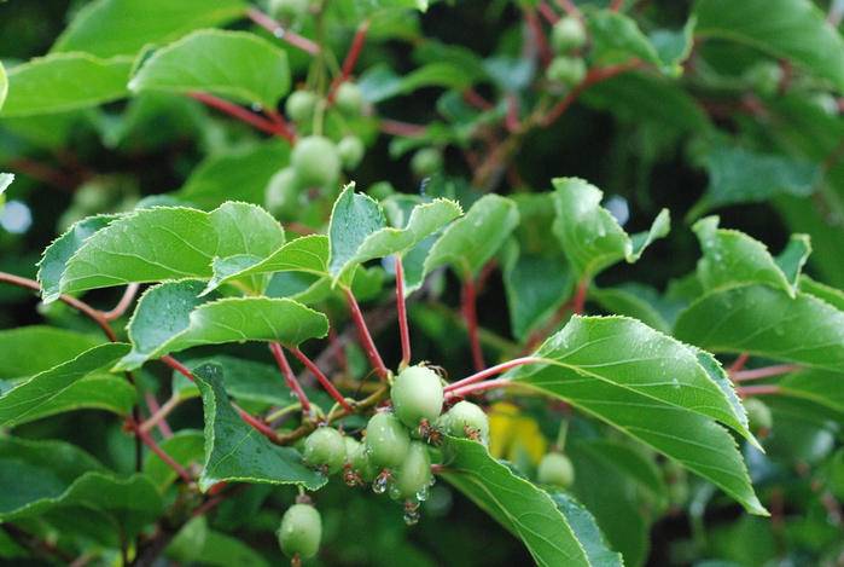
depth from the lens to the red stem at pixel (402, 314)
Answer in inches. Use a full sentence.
In camera coordinates, the red stem at pixel (402, 314) has a depth of 16.1 inches.
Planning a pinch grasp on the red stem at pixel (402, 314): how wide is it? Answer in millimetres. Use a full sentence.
To fit around the red stem at pixel (402, 314), the fingers should spread 3 millimetres.
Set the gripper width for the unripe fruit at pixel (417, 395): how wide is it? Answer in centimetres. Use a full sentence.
Edge to edge, the unripe fruit at pixel (417, 395) spans 1.8 centimetres.
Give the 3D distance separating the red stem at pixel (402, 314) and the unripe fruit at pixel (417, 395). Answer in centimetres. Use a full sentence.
Measured in 3D, the distance from the red stem at pixel (402, 314) to the unripe fruit at pixel (417, 395) is 4.0 centimetres.
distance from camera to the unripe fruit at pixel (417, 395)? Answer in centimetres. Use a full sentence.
Relative to the camera, the unripe fruit at pixel (417, 395) sits at a depth of 37.9 centimetres.
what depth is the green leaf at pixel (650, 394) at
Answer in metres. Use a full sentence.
Along the camera's viewing axis, the green leaf at pixel (650, 394) is 0.381 metres out.
